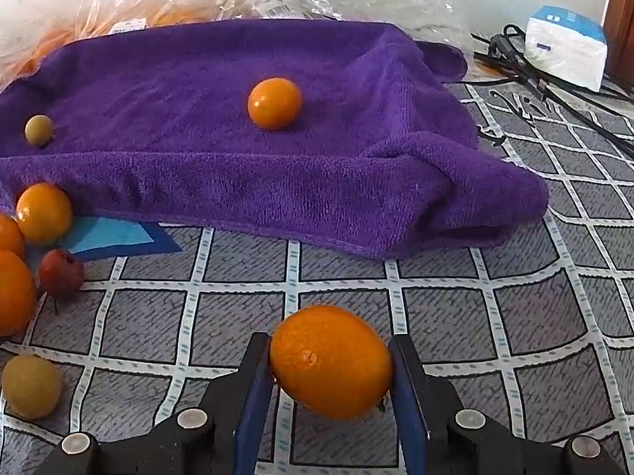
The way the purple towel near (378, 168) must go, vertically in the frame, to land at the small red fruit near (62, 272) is down.
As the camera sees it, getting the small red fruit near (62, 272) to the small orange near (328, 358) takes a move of 12.0 centimeters right, 1.6 centimeters down and 5.1 centimeters back.
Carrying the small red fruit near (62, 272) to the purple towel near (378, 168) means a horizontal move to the right in the frame.
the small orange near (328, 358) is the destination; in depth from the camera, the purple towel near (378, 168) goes closer
